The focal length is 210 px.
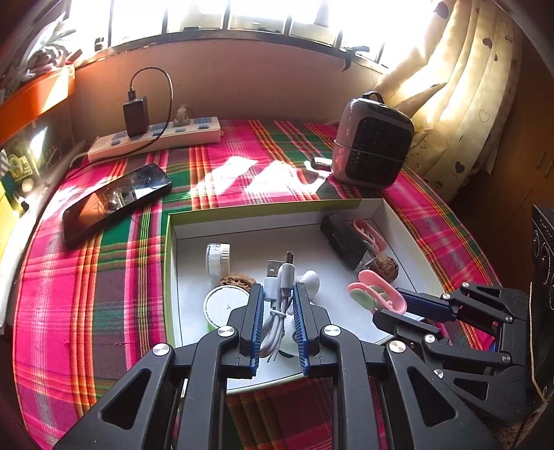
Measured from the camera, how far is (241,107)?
0.438 m

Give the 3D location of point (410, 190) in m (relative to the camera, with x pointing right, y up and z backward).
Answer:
(0.265, 0.090, -0.357)

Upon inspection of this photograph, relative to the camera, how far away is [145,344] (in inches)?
5.04

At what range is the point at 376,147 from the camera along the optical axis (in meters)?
0.255

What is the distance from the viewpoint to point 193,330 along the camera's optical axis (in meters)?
0.143

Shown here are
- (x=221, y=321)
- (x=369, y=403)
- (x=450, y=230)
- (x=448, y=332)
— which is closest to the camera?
(x=369, y=403)

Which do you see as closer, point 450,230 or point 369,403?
point 369,403

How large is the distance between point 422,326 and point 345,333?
0.078m

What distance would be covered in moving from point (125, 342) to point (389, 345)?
181 mm

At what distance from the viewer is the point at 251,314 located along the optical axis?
0.091m

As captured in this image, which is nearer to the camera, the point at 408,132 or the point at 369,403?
the point at 369,403

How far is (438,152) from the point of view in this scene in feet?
1.784

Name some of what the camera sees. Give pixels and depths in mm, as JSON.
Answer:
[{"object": "green-based puck", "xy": [222, 306], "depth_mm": 129}, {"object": "white tray", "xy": [398, 222], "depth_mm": 219}, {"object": "walnut", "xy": [237, 279], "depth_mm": 154}]

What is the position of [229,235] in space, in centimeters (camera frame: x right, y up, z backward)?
(-4.7, 0.0, -20.9)

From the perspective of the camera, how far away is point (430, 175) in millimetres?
698

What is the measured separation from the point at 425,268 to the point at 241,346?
0.204 meters

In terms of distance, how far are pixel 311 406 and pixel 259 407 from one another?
0.038m

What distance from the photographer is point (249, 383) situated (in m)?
0.125
